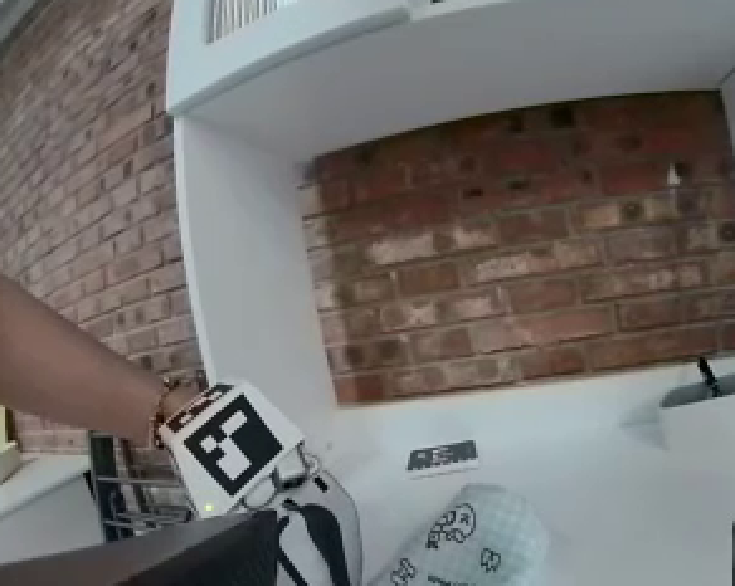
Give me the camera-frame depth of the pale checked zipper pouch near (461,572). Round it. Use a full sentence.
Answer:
The pale checked zipper pouch near (461,572) has a depth from the camera of 23 cm.
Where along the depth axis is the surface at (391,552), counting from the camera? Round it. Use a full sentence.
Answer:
The photo places the surface at (391,552) at a depth of 33 cm.
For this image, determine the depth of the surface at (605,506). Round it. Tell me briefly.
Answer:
The depth of the surface at (605,506) is 29 cm.
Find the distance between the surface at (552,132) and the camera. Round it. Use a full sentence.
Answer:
From the viewpoint of this photo, the surface at (552,132) is 57 cm away.
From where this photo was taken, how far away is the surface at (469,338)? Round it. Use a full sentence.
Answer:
The photo places the surface at (469,338) at a depth of 63 cm.
